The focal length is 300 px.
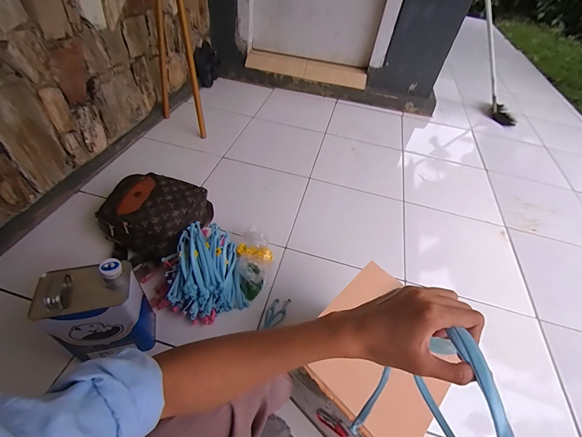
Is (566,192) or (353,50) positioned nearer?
(566,192)

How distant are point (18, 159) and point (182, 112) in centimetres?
74.6

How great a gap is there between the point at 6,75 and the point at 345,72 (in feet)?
4.781

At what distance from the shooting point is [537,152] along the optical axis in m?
1.553

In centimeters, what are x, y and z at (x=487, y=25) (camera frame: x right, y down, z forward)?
(98.9, -97.3, 152.4)

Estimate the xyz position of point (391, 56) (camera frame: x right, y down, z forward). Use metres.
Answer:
(0.527, -0.854, 1.573)

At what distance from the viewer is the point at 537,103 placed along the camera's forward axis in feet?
6.528

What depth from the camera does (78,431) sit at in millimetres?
213

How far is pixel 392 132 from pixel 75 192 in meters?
1.586

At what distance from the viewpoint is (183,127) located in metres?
1.403

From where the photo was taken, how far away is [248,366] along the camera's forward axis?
11.23 inches

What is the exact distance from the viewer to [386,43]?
60.32 inches

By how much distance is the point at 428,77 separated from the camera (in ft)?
5.255

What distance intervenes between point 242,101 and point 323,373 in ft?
4.844

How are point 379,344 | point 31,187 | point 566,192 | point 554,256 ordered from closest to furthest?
point 379,344
point 31,187
point 554,256
point 566,192

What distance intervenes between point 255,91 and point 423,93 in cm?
93.5

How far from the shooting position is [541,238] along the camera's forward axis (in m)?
1.152

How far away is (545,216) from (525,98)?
1253 millimetres

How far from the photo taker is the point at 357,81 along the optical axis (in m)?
1.666

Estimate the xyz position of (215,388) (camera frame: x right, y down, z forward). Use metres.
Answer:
(-0.074, 0.167, 0.289)

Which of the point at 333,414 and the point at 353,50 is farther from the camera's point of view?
the point at 353,50

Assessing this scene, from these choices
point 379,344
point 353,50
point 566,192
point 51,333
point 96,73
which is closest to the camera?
point 379,344

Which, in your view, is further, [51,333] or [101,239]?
[101,239]
